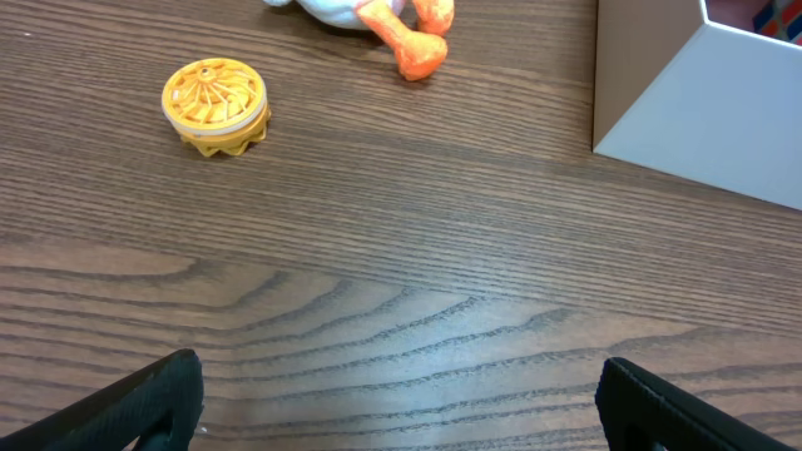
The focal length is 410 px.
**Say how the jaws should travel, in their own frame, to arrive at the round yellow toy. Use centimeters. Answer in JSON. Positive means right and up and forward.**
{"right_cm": -9.3, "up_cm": 3.7, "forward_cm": 13.6}

